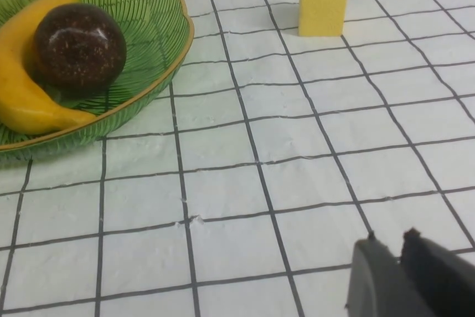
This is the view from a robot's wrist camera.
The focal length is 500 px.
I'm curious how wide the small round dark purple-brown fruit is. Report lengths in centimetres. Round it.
6 cm
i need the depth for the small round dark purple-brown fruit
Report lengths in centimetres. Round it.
33 cm
